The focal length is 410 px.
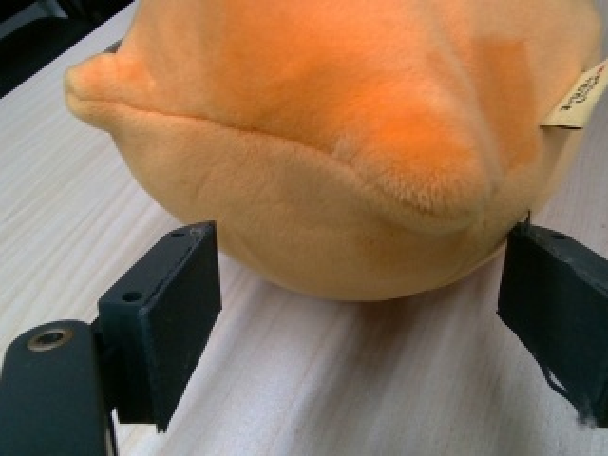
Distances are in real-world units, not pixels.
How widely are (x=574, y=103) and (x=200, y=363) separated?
0.429ft

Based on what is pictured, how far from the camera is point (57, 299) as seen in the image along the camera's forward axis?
0.595ft

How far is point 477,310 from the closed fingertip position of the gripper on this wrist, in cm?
4.2

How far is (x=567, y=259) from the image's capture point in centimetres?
7.4

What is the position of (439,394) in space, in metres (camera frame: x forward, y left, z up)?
(0.111, -0.037, -0.046)

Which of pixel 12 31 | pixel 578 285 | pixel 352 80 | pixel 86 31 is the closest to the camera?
pixel 578 285

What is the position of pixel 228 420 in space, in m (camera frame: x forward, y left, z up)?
(0.125, 0.022, -0.058)

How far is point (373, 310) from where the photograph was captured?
133mm

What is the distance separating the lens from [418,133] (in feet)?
0.277

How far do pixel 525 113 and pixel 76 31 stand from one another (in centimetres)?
138.6

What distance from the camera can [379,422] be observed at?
4.39 inches

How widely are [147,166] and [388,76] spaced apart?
0.207 feet

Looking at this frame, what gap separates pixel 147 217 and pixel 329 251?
0.124 m

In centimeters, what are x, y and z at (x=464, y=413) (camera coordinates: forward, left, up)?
(10.6, -4.3, -4.9)

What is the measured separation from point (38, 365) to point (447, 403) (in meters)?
0.095

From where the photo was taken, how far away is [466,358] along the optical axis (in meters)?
0.115

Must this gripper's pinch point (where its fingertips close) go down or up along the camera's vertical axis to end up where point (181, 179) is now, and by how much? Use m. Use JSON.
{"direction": "up", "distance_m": 0.019}

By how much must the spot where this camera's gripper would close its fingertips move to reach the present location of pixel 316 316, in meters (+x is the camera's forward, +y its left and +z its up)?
(0.025, 0.011, -0.022)

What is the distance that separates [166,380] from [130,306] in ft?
0.051

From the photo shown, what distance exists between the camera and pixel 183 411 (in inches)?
5.17

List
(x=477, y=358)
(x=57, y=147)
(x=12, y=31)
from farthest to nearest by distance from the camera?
(x=12, y=31) → (x=57, y=147) → (x=477, y=358)

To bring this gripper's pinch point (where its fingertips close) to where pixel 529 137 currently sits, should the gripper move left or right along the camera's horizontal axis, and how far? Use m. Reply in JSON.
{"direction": "right", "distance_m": 0.034}

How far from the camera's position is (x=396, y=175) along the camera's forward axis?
0.084 meters

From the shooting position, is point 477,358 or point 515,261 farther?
point 477,358

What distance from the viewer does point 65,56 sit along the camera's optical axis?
39.1 centimetres
